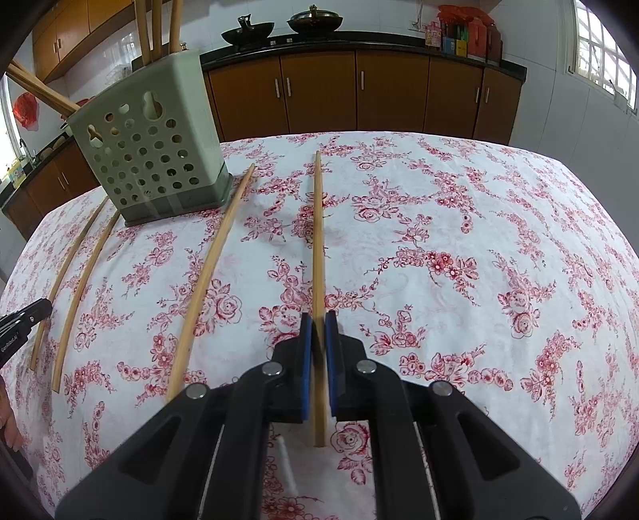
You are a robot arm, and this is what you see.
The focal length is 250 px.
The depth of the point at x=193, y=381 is 11 centimetres.
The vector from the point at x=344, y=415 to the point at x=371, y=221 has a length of 14 centimetres.
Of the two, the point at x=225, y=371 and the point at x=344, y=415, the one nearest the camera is the point at x=344, y=415.
